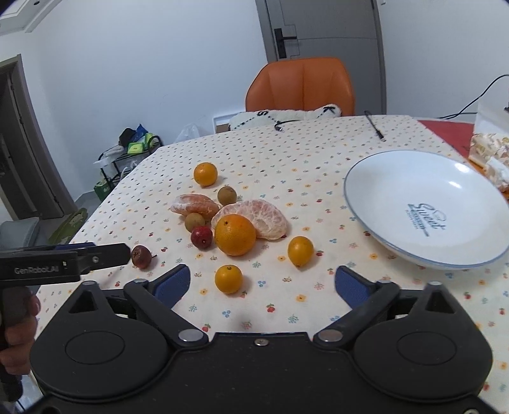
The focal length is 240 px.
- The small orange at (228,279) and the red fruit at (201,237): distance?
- 0.069 metres
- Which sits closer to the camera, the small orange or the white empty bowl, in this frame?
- the small orange
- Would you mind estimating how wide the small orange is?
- 0.025 metres
